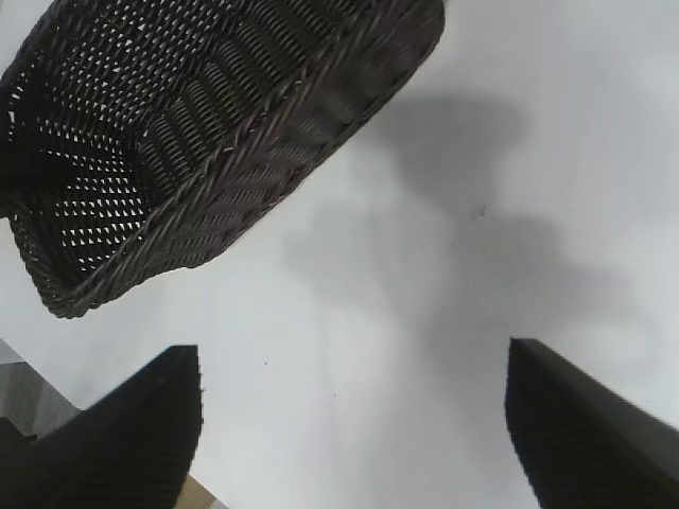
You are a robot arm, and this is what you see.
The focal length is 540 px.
please estimate depth for the surface at <536, 22>
=> It's about 10 inches away.
Which is further off, the surface at <126, 419> or the surface at <258, 439>?
=> The surface at <258, 439> lies farther out.
is the surface at <163, 332> behind the surface at <595, 46> depth-wise
True or false?
=> true
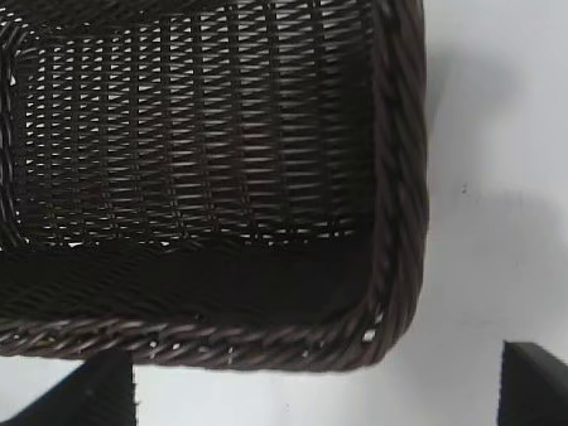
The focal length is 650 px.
please estimate depth for the surface at <502, 86>
=> It's about 10 inches away.
Which is further off, the surface at <564, 284> or the surface at <195, 422>?
=> The surface at <195, 422> lies farther out.
is the surface at <158, 388> behind the surface at <123, 374> depth-wise
True or false?
=> true
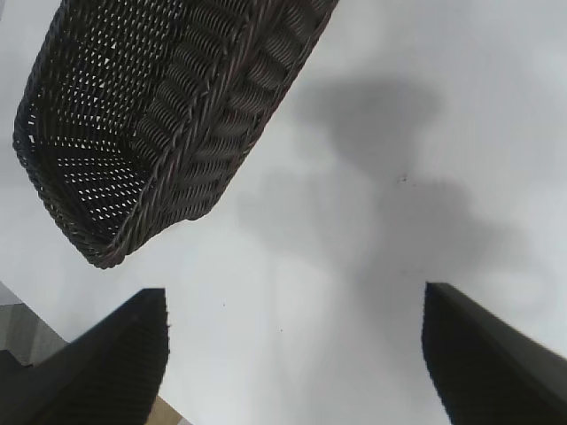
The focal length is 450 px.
please estimate depth for the surface at <413, 149>
=> It's about 11 inches away.
Which is further off, the surface at <456, 374> or the surface at <335, 284>?
=> The surface at <335, 284> lies farther out.
is the surface at <293, 394> behind the surface at <182, 25> depth-wise
True or false?
=> false
